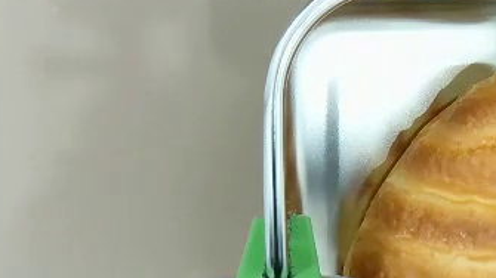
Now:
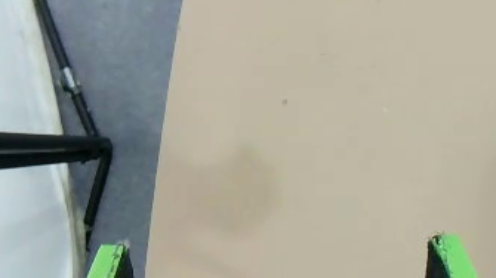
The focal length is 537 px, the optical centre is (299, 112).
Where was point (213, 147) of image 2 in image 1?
out of view
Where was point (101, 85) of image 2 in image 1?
hidden
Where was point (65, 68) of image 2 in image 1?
out of view
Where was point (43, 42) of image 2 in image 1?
out of view
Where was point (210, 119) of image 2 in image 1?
out of view
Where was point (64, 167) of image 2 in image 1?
out of view
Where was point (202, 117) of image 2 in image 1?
out of view
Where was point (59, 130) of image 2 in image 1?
out of view
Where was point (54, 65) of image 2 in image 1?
out of view
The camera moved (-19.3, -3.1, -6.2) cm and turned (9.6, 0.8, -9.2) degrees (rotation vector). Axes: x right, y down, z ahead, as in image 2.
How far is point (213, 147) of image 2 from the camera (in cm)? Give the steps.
In image 1: out of view, so can't triangulate
Depth by eye ≈ 34.6 cm
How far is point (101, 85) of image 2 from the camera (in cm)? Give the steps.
In image 1: hidden, so can't triangulate
Depth by eye ≈ 122.3 cm
